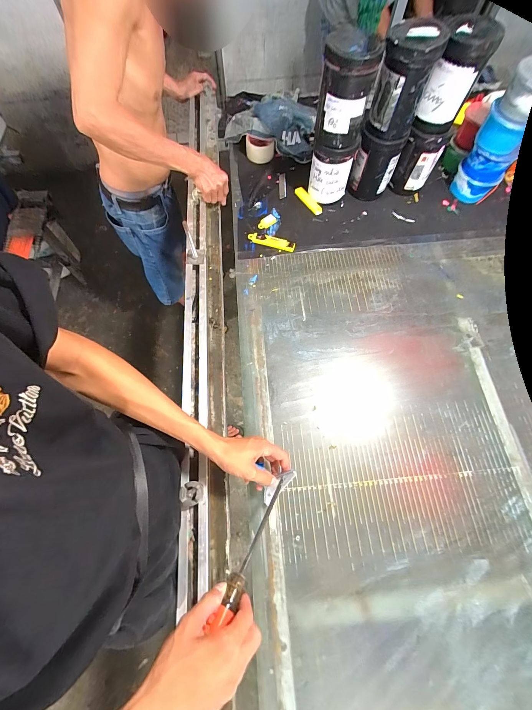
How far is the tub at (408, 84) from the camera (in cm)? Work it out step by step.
Opposite edges: (429, 18), (377, 137)
Real size across the line of sight ≈ 29.6 cm
Size in pixels = √((429 − 377)² + (137 − 18)²) = 130 px
Focal length ≈ 280 px
Distance from the camera = focal length × real size ÷ size in pixels = 280 × 29.6 ÷ 130 = 63.8 cm
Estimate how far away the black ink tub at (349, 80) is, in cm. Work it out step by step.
Opposite edges: (356, 27), (336, 150)
Real size across the line of sight ≈ 28.2 cm
Size in pixels = √((356 − 336)² + (150 − 27)²) = 125 px
Distance from the camera = focal length × real size ÷ size in pixels = 280 × 28.2 ÷ 125 = 63.2 cm
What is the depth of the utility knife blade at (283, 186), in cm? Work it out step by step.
Opposite edges: (282, 173), (283, 199)
Real size across the line of sight ≈ 7.6 cm
Size in pixels = √((283 − 282)² + (199 − 173)²) = 26 px
Distance from the camera = focal length × real size ÷ size in pixels = 280 × 7.6 ÷ 26 = 81.8 cm
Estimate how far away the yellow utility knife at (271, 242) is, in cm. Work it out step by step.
Opposite edges: (247, 235), (294, 249)
Real size across the line of sight ≈ 13.2 cm
Size in pixels = √((294 − 247)² + (249 − 235)²) = 49 px
Distance from the camera = focal length × real size ÷ size in pixels = 280 × 13.2 ÷ 49 = 75.4 cm
